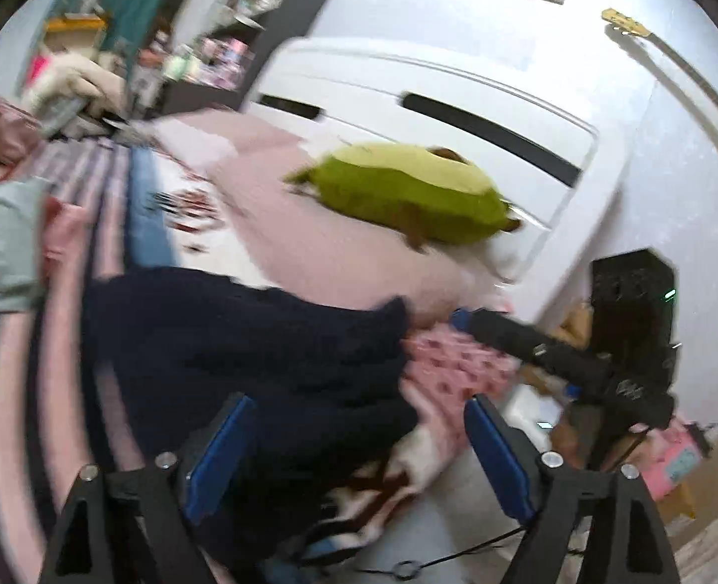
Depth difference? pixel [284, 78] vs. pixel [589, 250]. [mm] 540 millimetres
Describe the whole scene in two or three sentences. A bed with a white slatted headboard is covered with striped and patterned bedding, with a dark garment lying on it and a green plush toy on a pink pillow. Black gripper jaws with blue pads reach in from the bottom, and another black robotic device is at the right. Clothes and shelves of assorted items are blurred in the background.
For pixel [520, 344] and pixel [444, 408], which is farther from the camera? pixel [444, 408]
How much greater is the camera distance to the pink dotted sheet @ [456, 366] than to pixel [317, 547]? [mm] 247 millimetres
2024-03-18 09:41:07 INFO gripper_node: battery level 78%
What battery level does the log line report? 78%
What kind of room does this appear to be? A bedroom
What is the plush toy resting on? The plush toy is resting on a pink pillow.
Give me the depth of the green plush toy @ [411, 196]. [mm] 470 millimetres
